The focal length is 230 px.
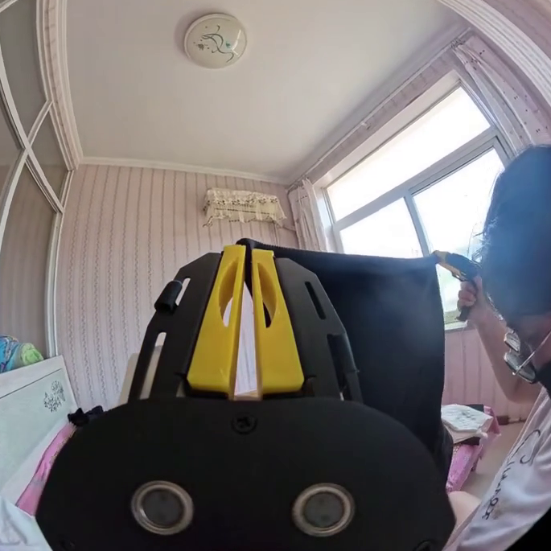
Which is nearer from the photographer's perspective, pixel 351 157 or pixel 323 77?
pixel 323 77

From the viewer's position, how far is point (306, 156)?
105.35 inches

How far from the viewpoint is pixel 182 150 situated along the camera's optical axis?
2.13 metres

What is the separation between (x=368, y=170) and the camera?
8.375ft

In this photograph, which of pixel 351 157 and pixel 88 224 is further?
pixel 351 157

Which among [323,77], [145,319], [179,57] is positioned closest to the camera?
[179,57]

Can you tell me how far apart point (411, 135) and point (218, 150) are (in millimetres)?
2267

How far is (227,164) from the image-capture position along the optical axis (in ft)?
8.36

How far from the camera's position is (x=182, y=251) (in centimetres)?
230.9

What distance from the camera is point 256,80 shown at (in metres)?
1.48

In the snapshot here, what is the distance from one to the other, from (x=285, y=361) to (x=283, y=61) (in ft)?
7.17

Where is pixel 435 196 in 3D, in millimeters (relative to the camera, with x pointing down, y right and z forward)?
(-693, 1559, 1788)

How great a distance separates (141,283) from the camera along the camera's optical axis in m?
2.04

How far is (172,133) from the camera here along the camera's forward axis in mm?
1866

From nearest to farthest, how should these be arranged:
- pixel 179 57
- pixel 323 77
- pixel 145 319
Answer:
pixel 179 57 < pixel 323 77 < pixel 145 319

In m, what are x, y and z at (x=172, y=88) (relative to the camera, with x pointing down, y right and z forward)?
(-1.575, -0.857, 1.358)

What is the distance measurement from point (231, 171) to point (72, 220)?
79.22 inches

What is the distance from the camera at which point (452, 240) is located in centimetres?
168.5

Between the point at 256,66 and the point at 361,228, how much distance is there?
2098 mm

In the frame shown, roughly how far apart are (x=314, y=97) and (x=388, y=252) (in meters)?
1.78

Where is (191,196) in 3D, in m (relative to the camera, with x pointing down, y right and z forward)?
(-0.917, -0.984, 2.432)

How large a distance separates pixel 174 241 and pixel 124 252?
56.1 cm
